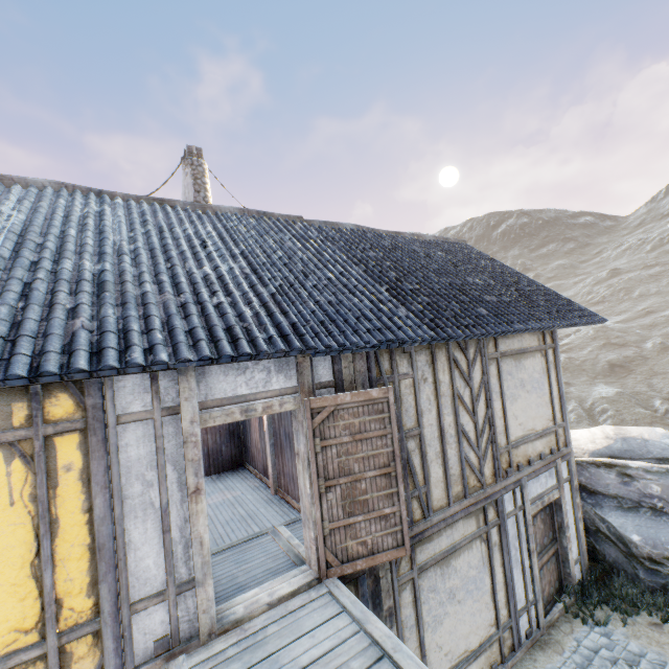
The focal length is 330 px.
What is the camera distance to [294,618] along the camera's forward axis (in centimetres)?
356

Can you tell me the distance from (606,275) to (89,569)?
248 feet

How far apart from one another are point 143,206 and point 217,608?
19.7ft

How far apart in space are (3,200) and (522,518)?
998cm

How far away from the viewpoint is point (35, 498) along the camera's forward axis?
2863 mm

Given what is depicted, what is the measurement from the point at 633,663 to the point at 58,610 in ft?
28.3

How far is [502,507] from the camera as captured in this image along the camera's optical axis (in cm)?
612

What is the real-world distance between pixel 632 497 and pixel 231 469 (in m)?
9.70

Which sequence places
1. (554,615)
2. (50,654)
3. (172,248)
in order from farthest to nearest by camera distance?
(554,615) → (172,248) → (50,654)

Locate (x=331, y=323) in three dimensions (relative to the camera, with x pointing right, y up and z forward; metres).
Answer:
(-0.03, 0.14, 4.25)

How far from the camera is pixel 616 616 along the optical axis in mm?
6633

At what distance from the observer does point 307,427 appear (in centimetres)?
412

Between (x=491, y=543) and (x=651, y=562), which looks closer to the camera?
(x=491, y=543)

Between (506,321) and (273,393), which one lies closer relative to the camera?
(273,393)

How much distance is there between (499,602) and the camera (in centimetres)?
589

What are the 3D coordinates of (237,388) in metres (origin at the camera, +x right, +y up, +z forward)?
(-1.11, -0.62, 3.85)

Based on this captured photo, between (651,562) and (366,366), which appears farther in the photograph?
(651,562)

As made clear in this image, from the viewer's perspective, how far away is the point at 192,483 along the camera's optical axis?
345cm

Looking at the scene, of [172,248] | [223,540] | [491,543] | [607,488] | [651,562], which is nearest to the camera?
[172,248]

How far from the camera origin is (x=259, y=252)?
18.4ft

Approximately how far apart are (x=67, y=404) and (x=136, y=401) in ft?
1.77

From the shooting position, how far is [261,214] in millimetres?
7219

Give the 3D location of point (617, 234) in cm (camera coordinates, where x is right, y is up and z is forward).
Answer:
(6630, 2341, 7844)
